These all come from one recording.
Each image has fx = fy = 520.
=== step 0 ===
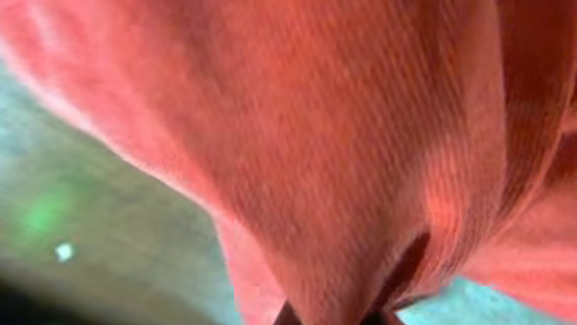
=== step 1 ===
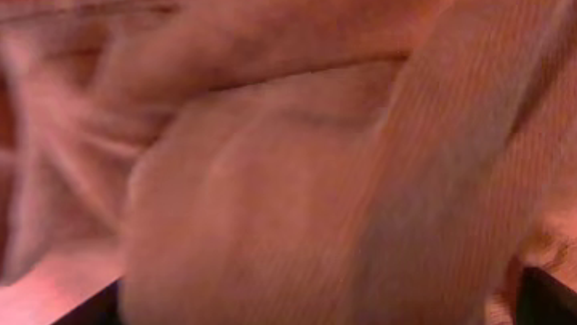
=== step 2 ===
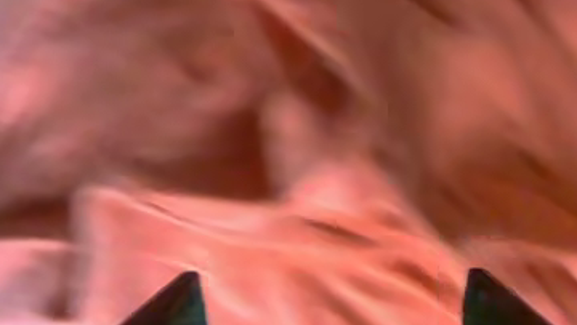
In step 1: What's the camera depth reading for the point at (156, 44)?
I'd estimate 95 millimeters.
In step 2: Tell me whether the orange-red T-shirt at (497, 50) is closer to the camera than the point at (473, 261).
yes
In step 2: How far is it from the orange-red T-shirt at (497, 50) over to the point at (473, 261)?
Approximately 67 millimeters.
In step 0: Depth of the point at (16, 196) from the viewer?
Maybe 145 millimeters.
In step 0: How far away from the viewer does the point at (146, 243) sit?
About 148 millimeters.
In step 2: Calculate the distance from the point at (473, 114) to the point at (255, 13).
Roughly 68 millimeters.
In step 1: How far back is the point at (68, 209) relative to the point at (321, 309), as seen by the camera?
Something like 29 millimeters.
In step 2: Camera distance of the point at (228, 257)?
Close to 178 millimeters.
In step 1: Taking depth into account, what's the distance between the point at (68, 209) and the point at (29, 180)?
It comes to 9 millimeters.
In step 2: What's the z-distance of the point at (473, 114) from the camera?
Looks like 146 millimeters.
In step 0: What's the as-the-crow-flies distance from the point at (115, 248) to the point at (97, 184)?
That's roughly 23 millimeters.
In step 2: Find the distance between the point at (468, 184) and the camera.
Depth: 155 millimeters.
